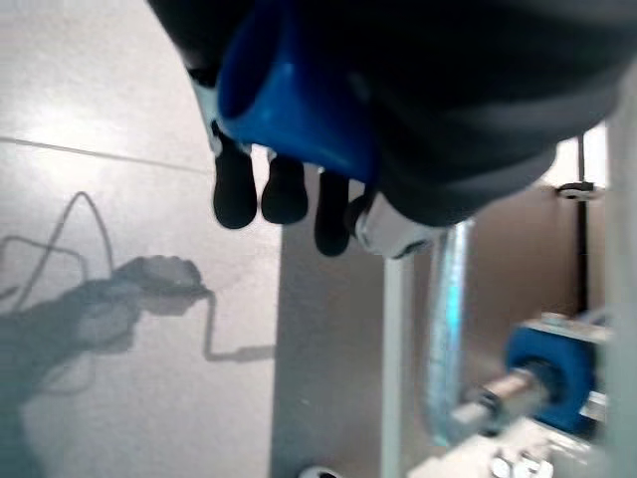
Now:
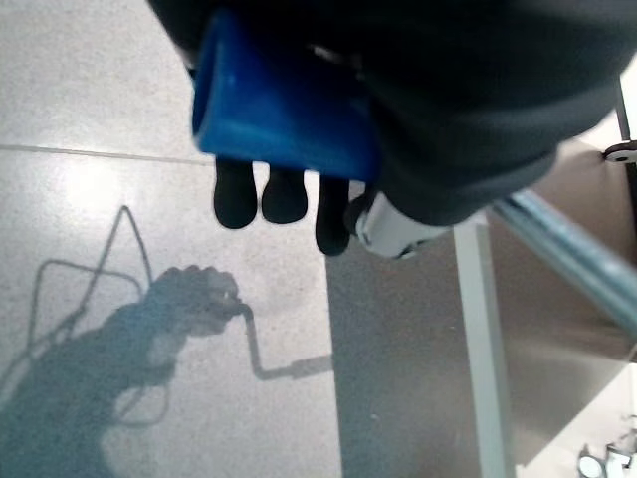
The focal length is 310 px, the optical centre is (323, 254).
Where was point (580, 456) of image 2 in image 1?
[493, 457]
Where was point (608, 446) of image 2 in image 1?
[523, 453]
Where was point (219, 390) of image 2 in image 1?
[169, 366]
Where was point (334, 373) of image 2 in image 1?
[275, 362]
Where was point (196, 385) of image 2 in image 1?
[149, 360]
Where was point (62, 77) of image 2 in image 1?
[56, 77]
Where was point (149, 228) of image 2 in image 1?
[121, 220]
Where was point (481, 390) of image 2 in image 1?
[388, 387]
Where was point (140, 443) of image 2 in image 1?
[94, 404]
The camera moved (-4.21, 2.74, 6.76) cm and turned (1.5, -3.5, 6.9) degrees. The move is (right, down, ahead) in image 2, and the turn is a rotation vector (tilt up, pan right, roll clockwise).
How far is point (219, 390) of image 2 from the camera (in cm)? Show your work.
Match in image 1: (169, 366)
Lens distortion: small
Corrected for the turn = (169, 366) rotated by (-1.5, 3.5, -6.9) degrees = (205, 388)
Parallax in x = 205 - 219 = -14 px
Pixels from centre = 205 - 323 = -118 px
Depth = (focal length × move right - pixels from centre × move ahead) / parallax = (310 × (-4.21) - (-118) × 6.76) / (-14) = (-1305.1 - (-797.68)) / (-14) = -507.42 / (-14) = 36.2 cm
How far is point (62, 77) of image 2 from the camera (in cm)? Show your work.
Match in image 1: (56, 77)
Lens distortion: small
Corrected for the turn = (56, 77) rotated by (-1.5, 3.5, -6.9) degrees = (73, 126)
Parallax in y = 126 - 77 = 49 px
Pixels from centre = 126 - 254 = -128 px
Depth = (focal length × move down - pixels from centre × move ahead) / parallax = (310 × 2.74 - (-128) × 6.76) / 49 = (849.4 - (-865.28)) / 49 = 1714.68 / 49 = 35.0 cm
